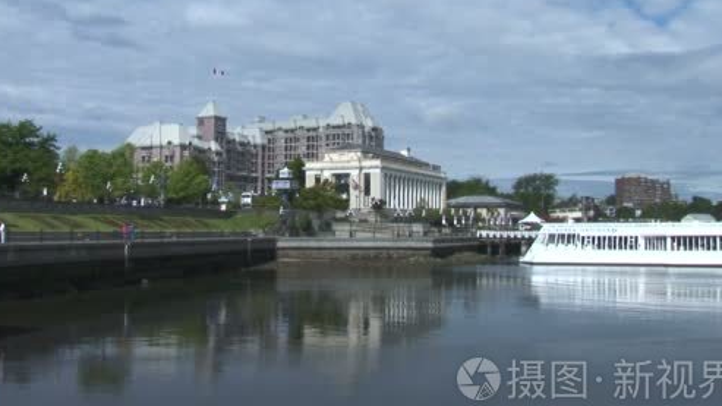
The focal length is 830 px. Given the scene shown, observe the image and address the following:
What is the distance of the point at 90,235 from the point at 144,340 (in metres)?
25.2

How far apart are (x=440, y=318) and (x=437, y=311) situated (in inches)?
130

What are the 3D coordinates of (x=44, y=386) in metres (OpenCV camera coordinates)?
(-9.17, 5.31, 24.01)

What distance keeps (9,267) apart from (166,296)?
1024cm

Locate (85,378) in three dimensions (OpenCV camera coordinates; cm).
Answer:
(-837, 535, 2522)

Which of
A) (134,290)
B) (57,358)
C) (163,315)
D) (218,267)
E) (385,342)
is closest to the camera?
(57,358)

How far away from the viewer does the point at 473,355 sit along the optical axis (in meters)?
30.7

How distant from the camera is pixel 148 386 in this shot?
24.4 m

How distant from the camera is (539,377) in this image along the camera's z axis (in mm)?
26720

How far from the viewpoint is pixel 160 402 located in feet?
73.9

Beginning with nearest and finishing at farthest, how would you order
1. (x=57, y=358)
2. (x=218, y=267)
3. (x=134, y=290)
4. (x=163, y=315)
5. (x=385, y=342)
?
(x=57, y=358), (x=385, y=342), (x=163, y=315), (x=134, y=290), (x=218, y=267)

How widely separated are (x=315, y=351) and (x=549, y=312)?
18.1 meters

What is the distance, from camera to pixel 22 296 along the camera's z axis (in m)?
43.4

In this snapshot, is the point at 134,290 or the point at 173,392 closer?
the point at 173,392

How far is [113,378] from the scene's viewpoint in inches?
995

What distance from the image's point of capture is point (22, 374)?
2535 centimetres

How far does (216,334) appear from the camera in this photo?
114 feet

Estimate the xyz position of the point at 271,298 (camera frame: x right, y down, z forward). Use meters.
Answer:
(-5.49, 5.85, 51.21)

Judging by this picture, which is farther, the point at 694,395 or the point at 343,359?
the point at 343,359

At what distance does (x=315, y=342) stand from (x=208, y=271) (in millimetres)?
38714

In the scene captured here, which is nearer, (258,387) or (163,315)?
(258,387)

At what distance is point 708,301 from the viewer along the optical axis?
168 ft

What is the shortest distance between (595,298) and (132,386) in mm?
36400
